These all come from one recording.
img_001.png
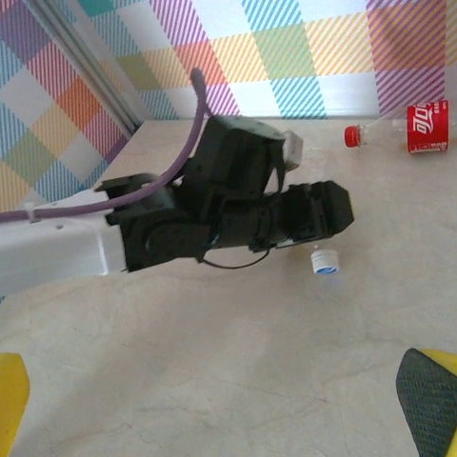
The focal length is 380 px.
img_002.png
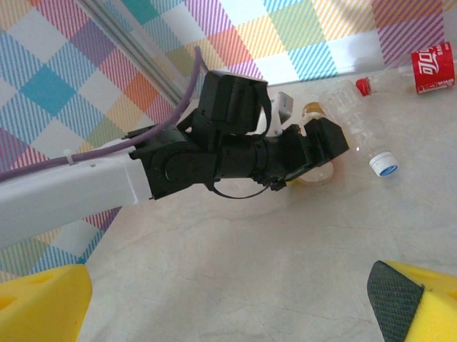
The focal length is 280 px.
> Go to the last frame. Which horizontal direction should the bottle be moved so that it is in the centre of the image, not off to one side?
left
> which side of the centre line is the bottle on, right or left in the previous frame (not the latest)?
right
